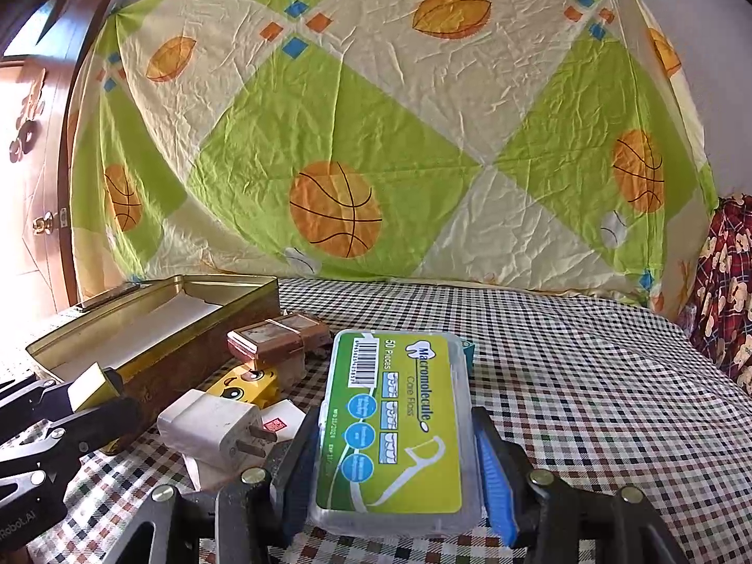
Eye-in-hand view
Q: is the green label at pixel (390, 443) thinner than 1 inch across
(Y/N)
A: N
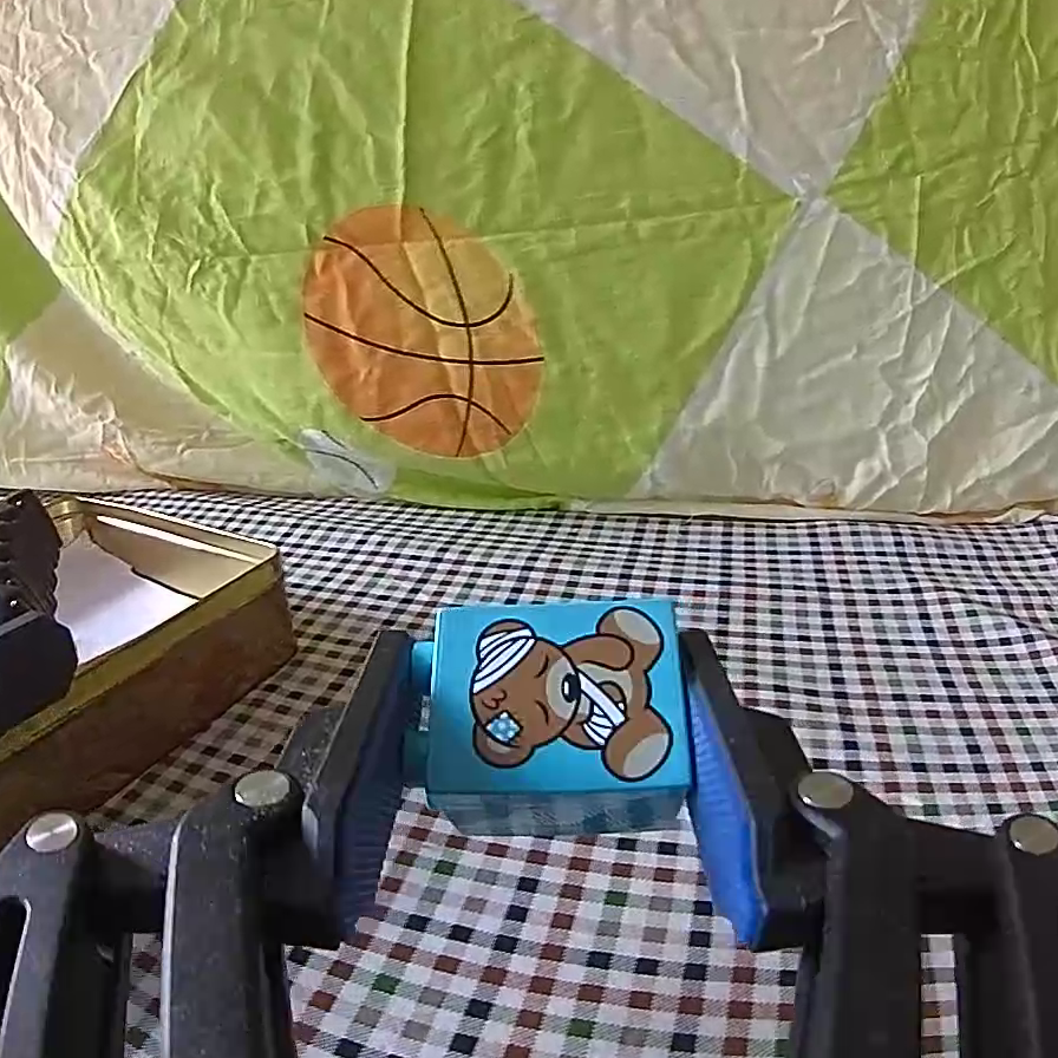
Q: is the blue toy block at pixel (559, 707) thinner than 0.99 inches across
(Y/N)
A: N
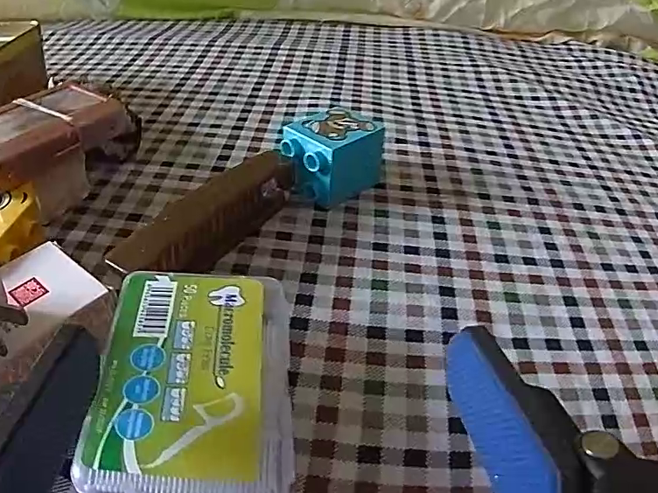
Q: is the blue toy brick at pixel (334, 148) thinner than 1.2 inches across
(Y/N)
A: N
